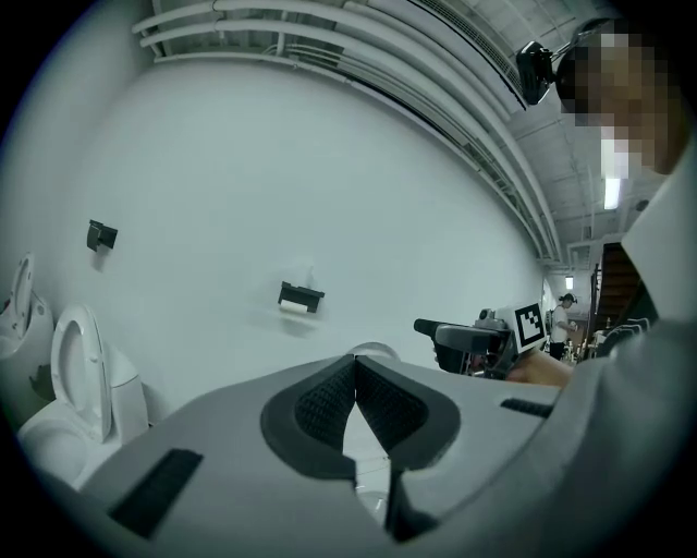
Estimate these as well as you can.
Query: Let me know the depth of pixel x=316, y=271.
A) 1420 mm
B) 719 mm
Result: B) 719 mm
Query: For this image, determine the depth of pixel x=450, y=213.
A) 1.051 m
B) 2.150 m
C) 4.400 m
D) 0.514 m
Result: A) 1.051 m
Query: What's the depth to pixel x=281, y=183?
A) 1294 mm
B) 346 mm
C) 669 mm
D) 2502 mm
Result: C) 669 mm
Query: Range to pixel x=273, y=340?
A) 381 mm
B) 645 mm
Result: B) 645 mm
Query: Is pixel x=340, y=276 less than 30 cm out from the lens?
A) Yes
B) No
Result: B) No
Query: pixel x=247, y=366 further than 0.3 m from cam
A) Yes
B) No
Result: A) Yes
